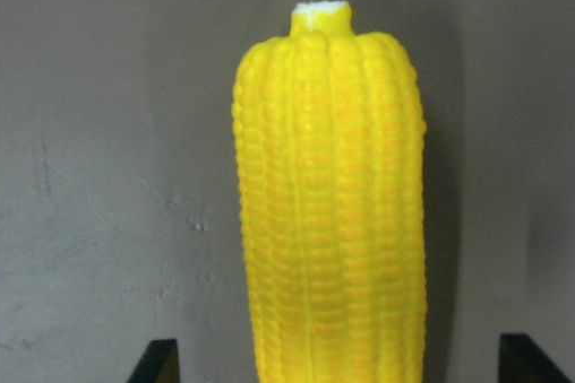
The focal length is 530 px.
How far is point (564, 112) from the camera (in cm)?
16.9
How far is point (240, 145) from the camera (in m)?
0.14
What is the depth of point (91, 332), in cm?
17.6
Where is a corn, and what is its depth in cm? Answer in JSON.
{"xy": [328, 112], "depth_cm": 12.2}
